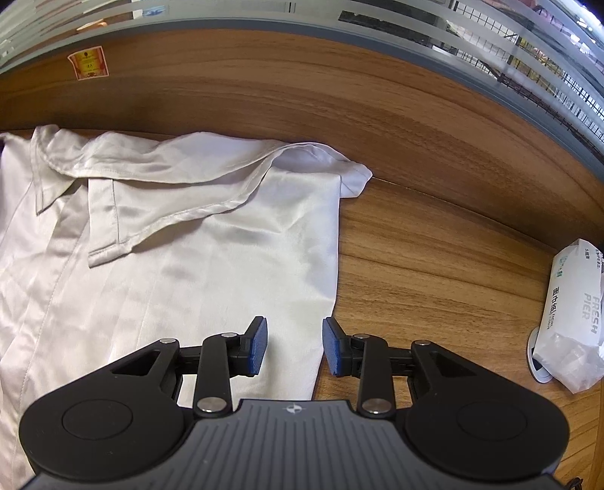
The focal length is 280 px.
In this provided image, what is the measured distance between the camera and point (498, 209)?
0.882 ft

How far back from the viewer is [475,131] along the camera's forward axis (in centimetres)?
20.3

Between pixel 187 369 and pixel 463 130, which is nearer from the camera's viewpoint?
pixel 187 369

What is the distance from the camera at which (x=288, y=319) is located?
192mm

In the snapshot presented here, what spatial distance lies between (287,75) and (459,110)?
15.2 centimetres

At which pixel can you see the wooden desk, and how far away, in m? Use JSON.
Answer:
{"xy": [434, 271], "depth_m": 0.234}

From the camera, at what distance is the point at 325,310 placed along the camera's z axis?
0.649ft

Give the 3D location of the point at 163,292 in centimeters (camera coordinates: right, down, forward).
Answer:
(-10.4, 2.4, 19.0)

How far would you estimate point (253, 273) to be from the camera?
0.208 metres

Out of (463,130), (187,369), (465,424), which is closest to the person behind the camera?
(465,424)

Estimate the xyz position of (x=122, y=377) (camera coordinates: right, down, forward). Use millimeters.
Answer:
(-49, 32, 59)

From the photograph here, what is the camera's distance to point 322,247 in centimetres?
22.0

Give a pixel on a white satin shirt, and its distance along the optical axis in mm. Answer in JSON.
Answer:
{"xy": [188, 256], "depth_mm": 207}

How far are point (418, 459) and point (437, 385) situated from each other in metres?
0.027

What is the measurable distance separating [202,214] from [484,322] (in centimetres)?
26.5

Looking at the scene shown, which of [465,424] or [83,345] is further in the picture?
[83,345]

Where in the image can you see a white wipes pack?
[573,313]

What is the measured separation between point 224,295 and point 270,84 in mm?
183

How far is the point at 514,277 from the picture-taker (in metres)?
0.245

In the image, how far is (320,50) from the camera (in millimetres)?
179
